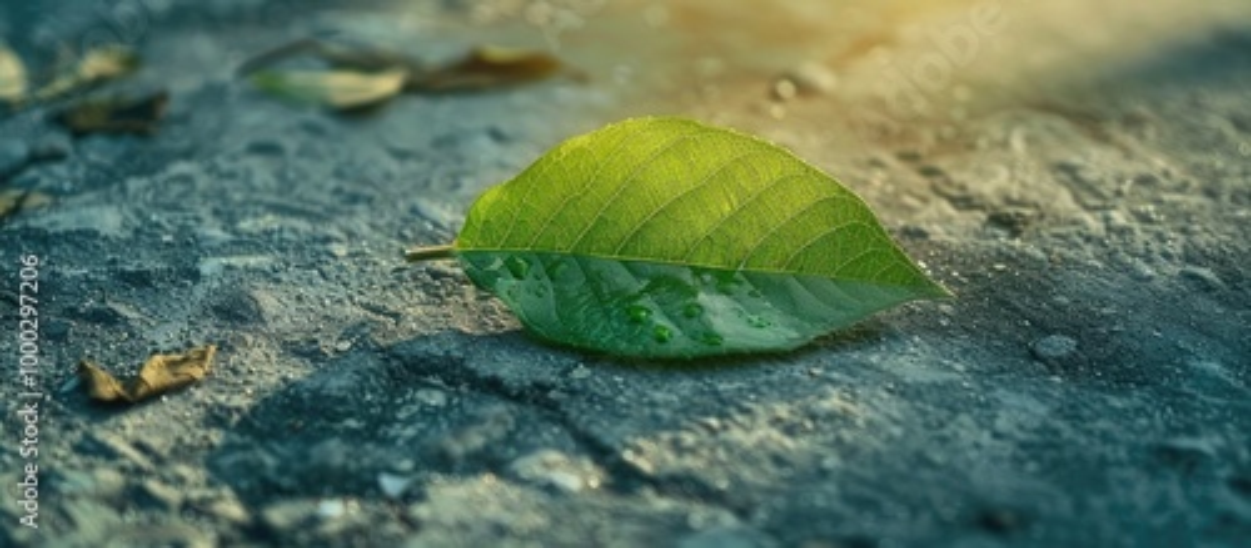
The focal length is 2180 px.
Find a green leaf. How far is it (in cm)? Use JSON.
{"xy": [684, 243], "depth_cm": 33.1}
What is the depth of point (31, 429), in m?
0.32
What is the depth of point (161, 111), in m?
0.44
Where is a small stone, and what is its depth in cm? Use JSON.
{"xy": [556, 471], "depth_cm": 30.6}
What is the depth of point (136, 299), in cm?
35.4
